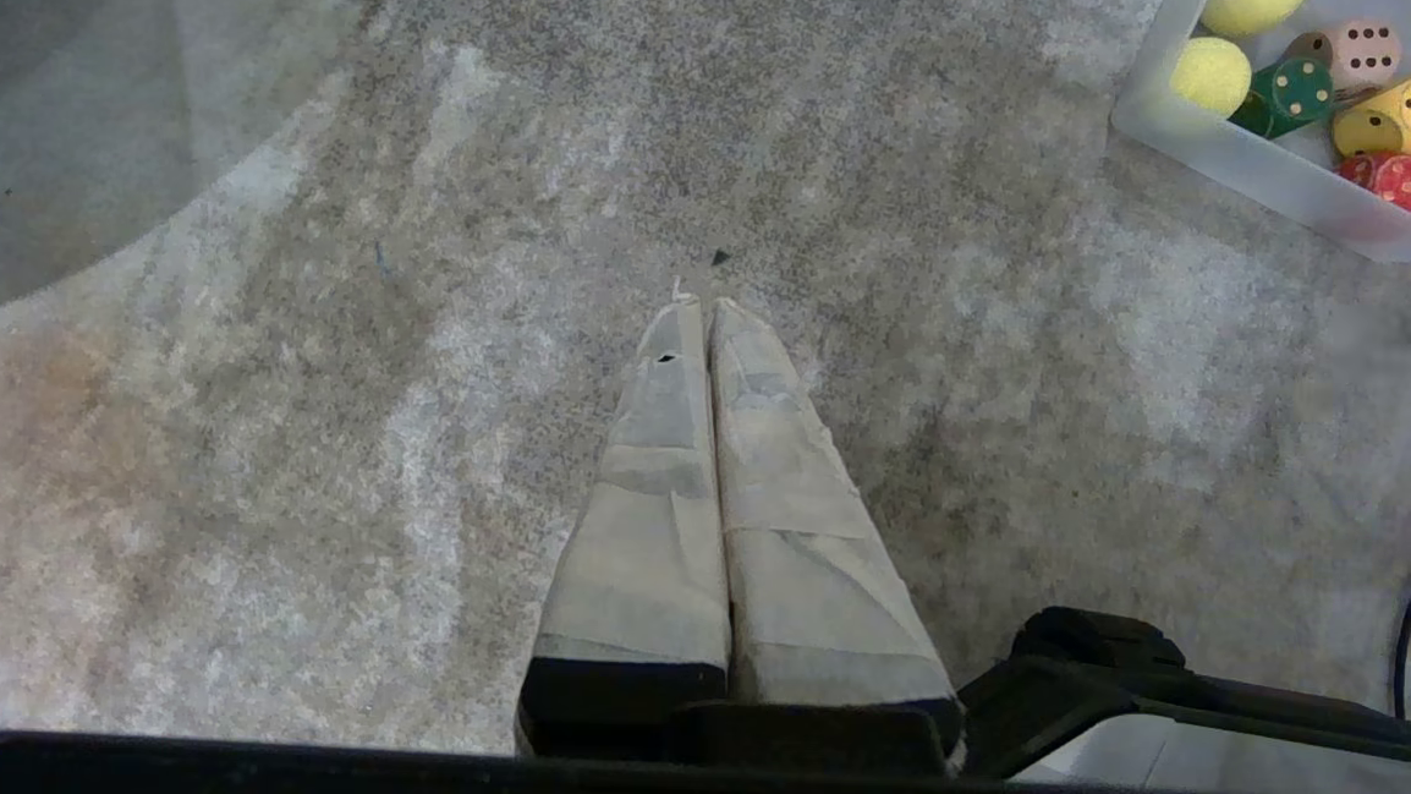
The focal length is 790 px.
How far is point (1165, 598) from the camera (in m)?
0.58
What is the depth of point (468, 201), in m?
0.58
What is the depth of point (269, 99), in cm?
57.8
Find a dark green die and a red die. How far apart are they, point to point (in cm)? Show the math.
Dark green die: pixel (1289, 100), depth ≈ 54.7 cm
Red die: pixel (1381, 168), depth ≈ 55.2 cm
Gap across the image ≈ 8.2 cm
Depth gap = 55.2 - 54.7 = 0.5 cm
Total distance = √(gap across the image² + depth gap²) = √(8.2² + 0.5²) = 8.2 cm
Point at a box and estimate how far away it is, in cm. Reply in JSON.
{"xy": [1278, 171], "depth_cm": 54.1}
